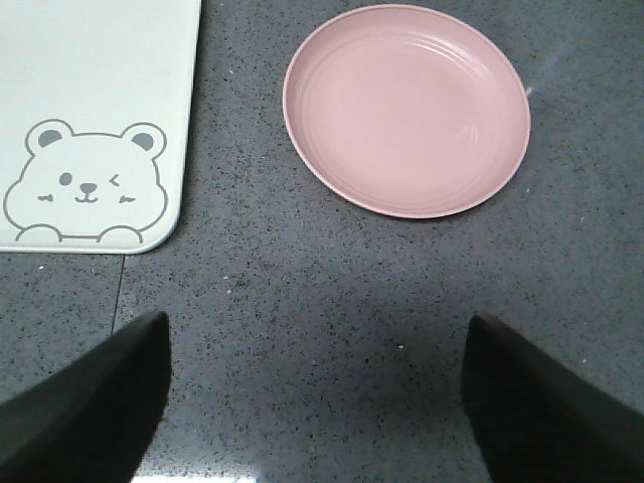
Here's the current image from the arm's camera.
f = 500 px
gripper lateral delta to the pink plate	Right by 77 mm.
the pink plate offset from the gripper tips along pointing direction	330 mm.
